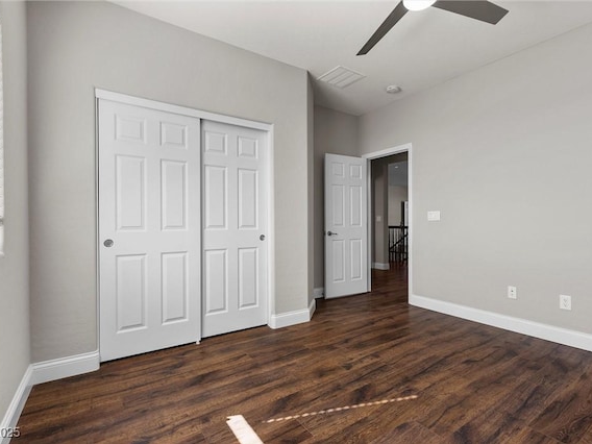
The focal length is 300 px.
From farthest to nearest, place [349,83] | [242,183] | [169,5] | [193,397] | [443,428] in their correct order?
[349,83] > [242,183] > [169,5] > [193,397] > [443,428]

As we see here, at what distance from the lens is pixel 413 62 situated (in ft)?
10.4

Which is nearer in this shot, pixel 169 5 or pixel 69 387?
pixel 69 387

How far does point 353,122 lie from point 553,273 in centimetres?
319

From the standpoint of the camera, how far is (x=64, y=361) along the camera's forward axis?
82.1 inches

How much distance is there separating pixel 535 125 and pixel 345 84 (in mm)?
1994

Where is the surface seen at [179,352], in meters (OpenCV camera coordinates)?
(-0.95, 1.07, 2.47)

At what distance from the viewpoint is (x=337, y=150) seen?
4535 mm

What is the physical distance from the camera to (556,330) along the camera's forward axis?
8.88 ft

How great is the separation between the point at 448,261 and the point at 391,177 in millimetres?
7915

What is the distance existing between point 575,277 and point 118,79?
4084 mm

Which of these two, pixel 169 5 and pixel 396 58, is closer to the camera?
pixel 169 5

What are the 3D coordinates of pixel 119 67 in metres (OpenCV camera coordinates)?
(-1.35, -1.18, 2.30)

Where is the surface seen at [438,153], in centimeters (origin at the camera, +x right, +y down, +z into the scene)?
(173, -83, 367)

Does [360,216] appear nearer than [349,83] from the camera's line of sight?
No

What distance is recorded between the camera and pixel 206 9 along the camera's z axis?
2.38 meters

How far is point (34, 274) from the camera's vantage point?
2001 millimetres

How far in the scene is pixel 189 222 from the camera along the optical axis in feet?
8.65

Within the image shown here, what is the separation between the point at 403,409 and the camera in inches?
67.5

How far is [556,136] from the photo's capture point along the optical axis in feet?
8.94

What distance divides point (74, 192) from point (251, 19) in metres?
1.92

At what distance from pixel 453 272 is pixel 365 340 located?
1.51 meters

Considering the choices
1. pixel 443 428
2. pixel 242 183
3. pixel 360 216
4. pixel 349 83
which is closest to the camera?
pixel 443 428
